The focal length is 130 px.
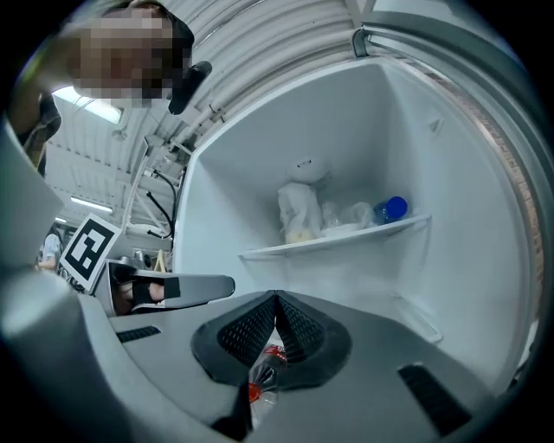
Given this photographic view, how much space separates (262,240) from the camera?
0.43m

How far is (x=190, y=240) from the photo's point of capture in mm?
225

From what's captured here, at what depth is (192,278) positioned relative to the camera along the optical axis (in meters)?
0.11

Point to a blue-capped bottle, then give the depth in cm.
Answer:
[395, 208], 20.6 cm

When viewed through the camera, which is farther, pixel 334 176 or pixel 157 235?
pixel 157 235

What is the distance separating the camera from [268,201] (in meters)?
0.49

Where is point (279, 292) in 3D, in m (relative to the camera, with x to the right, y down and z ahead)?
(0.002, 0.056, 0.101)

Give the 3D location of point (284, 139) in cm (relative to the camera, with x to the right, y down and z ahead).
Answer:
(1.7, -18.3, 25.5)

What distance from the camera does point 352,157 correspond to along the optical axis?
30.3cm

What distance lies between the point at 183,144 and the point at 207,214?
5.490 feet

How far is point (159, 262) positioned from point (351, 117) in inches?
35.38

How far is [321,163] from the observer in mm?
322

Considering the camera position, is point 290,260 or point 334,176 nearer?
point 334,176

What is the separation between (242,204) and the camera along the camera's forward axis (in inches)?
15.22

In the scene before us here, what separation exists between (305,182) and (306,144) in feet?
0.42

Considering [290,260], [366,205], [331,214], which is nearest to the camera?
[366,205]

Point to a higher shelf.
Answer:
(339, 232)

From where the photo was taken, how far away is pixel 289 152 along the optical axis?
28.9 centimetres

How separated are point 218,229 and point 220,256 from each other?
62 mm
